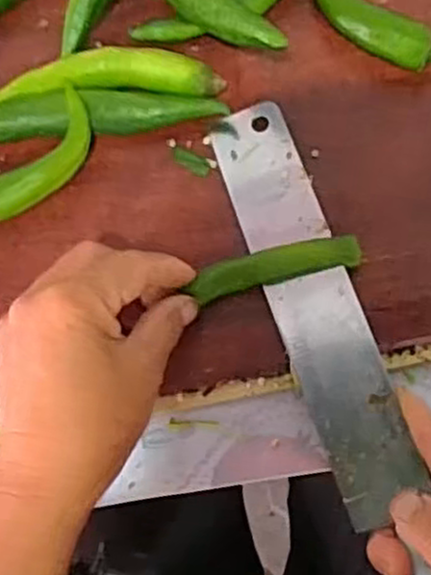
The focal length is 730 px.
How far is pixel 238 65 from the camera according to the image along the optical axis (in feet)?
1.43

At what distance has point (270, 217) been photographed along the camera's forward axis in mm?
392

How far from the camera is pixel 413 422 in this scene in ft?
1.09

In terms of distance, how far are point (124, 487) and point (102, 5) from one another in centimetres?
26.4

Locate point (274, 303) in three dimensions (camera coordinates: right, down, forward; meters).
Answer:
(0.030, 0.009, 0.376)

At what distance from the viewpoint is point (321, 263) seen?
0.38 m

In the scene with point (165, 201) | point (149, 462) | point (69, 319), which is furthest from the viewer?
point (165, 201)

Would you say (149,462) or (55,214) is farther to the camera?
(55,214)

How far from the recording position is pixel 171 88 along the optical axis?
419 mm

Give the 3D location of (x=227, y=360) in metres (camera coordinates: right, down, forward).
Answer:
(0.006, 0.038, 0.374)

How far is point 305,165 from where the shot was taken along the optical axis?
15.71 inches

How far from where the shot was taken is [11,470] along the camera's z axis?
11.98 inches

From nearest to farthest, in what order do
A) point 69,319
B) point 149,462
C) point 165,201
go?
point 69,319, point 149,462, point 165,201

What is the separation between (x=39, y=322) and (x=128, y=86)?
0.16m

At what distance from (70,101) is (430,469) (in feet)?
0.87

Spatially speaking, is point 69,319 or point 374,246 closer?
point 69,319

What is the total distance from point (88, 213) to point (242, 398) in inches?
5.15

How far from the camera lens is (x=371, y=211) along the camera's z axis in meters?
0.39

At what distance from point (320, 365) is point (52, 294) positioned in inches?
5.15

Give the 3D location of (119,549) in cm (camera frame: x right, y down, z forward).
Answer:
(-6.3, 17.1, 46.5)

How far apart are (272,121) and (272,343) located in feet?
0.40

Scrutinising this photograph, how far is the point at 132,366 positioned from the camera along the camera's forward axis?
318 millimetres
